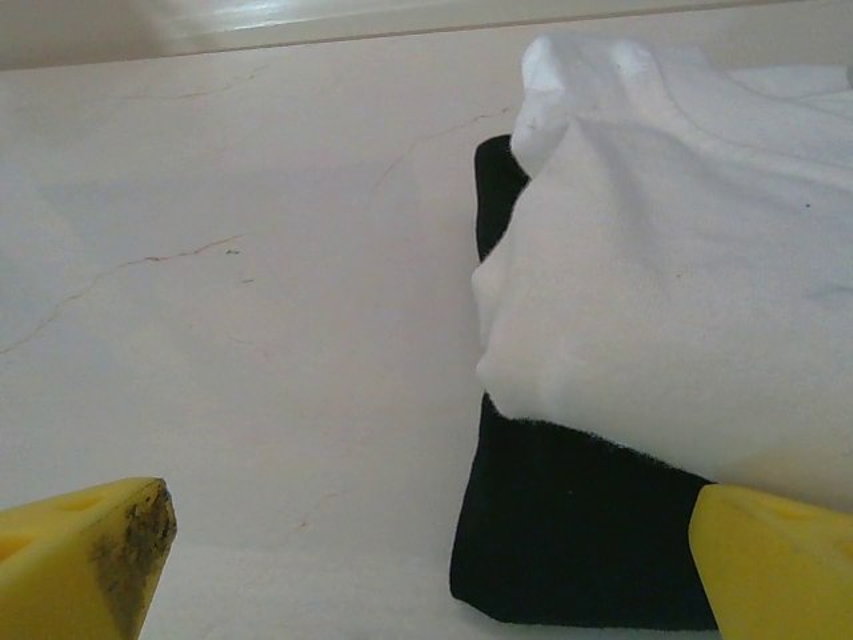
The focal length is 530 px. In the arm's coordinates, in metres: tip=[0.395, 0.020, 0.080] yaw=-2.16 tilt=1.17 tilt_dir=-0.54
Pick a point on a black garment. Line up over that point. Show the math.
Black garment: at (573, 527)
Going straight down, the gripper lands at: (455, 582)
Offset right in the picture ≈ 0.030 m
Offset up in the picture ≈ 0.008 m
Picture right, in the arm's axes = (cos(yaw), sin(yaw)) = (cos(-2.16), sin(-2.16)) = (-0.556, -0.831)
Picture up, in the arm's axes = (-sin(yaw), cos(yaw)) = (0.831, -0.556)
Move = offset right × picture right + offset up × picture up = 0.030 × (-0.556, -0.831) + 0.008 × (0.831, -0.556) = (-0.010, -0.029) m
Goal = tip + move = (0.395, 0.020) + (-0.010, -0.029) = (0.385, -0.009) m
Distance to move = √((-0.010)² + (-0.029)²) = 0.031 m
Lined up to begin with (within 0.02 m)? 0.031 ≥ 0.02, so no
